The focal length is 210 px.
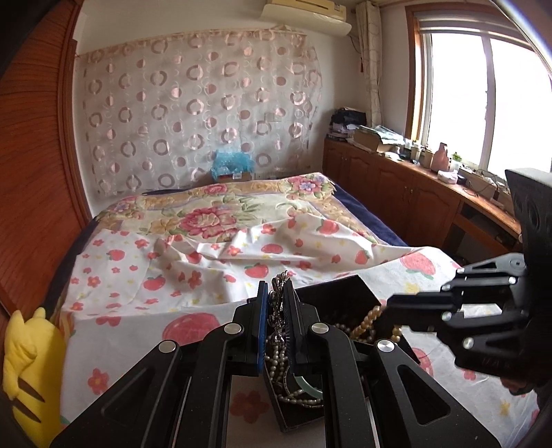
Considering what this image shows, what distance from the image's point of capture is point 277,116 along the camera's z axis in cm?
176.1

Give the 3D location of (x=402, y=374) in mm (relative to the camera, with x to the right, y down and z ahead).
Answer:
(43, 47, 50)

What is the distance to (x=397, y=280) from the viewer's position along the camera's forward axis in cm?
29.4

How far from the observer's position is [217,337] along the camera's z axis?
0.073 meters

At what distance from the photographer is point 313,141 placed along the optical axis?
2.005 meters

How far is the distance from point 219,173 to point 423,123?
1.958 meters

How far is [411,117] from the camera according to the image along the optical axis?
1384 mm

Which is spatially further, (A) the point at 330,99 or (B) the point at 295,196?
(A) the point at 330,99

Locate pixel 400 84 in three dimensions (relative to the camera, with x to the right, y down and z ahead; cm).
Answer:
(114.5, -138.0, 133.8)

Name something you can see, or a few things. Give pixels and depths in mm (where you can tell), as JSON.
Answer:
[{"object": "cabinet", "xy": [414, 196], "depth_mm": 1207}, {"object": "yellow plush", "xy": [29, 376]}, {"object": "strawberry-print sheet", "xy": [207, 276], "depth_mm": 580}, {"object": "green bangle", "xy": [307, 389]}, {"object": "black jewelry box", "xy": [340, 293], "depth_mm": 225}, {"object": "pearl necklace", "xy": [366, 324]}]

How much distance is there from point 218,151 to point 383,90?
5.706ft

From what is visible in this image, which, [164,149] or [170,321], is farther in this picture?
[164,149]

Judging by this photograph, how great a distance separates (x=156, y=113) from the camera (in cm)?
137.1

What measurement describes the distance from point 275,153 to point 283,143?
12.1 cm

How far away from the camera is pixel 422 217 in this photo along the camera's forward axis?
117.0cm

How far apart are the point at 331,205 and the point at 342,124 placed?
1204 mm

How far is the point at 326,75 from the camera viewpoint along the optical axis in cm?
165.1

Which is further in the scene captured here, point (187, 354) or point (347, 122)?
point (347, 122)
